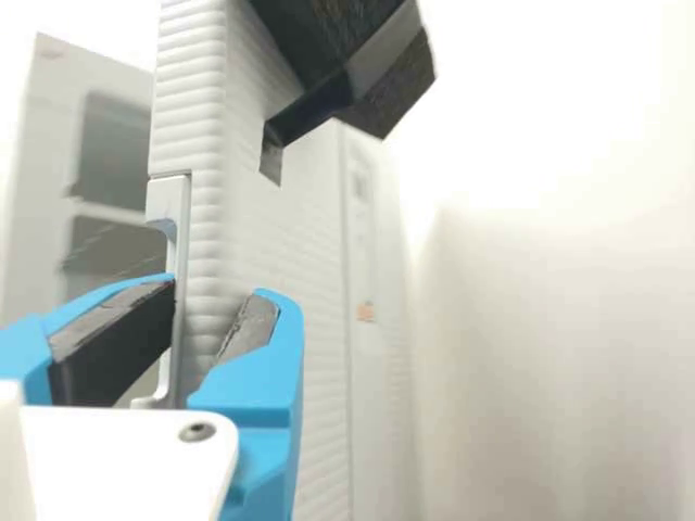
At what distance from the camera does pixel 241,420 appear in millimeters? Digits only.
76
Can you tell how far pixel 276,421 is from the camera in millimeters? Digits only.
76
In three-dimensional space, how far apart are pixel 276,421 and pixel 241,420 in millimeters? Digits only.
6
